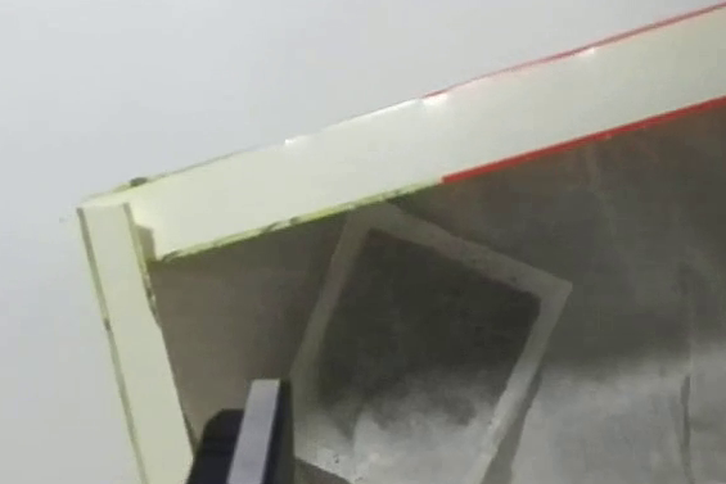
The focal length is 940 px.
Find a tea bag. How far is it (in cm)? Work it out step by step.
Location: (432, 320)
Edge pixels: (307, 326), (521, 418)
Apparent size = √((521 - 307)² + (418 - 326)²) = 233 px
Real size ≈ 6.4 cm
Distance from the camera = focal length × real size / apparent size = 940 × 6.4 / 233 = 25.8 cm
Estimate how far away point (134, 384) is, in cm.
22.0
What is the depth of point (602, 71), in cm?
18.6
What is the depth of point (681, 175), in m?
0.229
